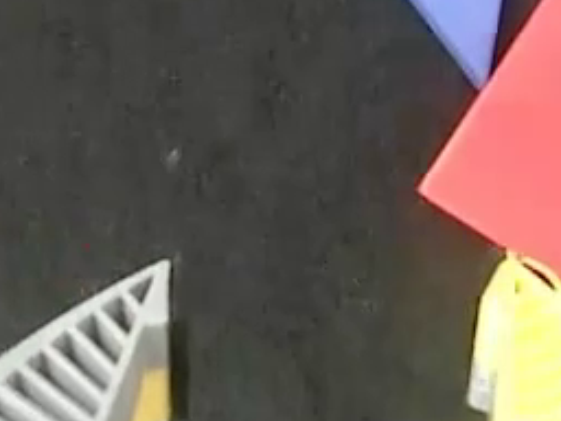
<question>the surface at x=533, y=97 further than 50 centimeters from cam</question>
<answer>no</answer>
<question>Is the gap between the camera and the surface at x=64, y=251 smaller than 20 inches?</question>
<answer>yes</answer>
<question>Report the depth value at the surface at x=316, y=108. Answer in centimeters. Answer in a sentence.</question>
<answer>The distance between the lens and the surface at x=316, y=108 is 21.7 centimeters.</answer>
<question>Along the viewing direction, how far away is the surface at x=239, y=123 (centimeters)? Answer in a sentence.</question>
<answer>The z-distance from the camera to the surface at x=239, y=123 is 21.9 centimeters.</answer>
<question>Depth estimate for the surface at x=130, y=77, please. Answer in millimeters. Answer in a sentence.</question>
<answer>In camera coordinates, the surface at x=130, y=77 has a depth of 221 millimeters.</answer>
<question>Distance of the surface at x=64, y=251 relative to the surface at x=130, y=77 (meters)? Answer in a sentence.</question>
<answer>Measured point to point, the surface at x=130, y=77 and the surface at x=64, y=251 are 0.042 meters apart.</answer>
